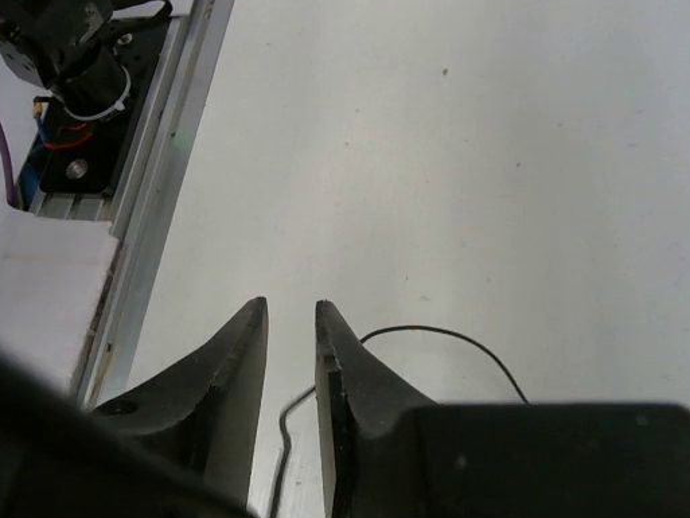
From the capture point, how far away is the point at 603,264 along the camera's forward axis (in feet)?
1.18

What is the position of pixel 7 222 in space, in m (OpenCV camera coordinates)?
(-0.295, -0.032, 0.439)

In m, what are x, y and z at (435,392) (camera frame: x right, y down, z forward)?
(0.057, 0.085, 0.339)

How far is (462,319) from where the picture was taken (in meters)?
0.36

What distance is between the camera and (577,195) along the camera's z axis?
0.38 m

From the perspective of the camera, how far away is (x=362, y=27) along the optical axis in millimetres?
475

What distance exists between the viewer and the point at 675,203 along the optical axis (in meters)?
0.37

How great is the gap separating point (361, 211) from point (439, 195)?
5.9 cm

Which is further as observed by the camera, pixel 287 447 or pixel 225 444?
pixel 287 447

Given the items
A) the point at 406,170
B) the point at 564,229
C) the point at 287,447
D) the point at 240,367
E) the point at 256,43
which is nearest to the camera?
the point at 240,367

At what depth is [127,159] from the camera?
0.45 m

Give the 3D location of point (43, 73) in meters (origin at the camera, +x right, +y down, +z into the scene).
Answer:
(-0.226, -0.139, 0.378)

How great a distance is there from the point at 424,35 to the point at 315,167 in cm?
15.9

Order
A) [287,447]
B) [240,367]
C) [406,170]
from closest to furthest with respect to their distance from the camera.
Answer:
[240,367] → [287,447] → [406,170]

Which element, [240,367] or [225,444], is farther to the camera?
[240,367]

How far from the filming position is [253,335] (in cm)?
11.8

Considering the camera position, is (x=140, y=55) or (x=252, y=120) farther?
(x=140, y=55)

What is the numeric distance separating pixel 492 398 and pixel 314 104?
0.895ft

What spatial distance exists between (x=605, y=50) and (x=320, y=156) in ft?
0.80

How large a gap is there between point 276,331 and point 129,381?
0.11 meters

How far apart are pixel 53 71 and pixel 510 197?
1.155ft

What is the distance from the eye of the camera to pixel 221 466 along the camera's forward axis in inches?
2.49

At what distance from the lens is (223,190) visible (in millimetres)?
422
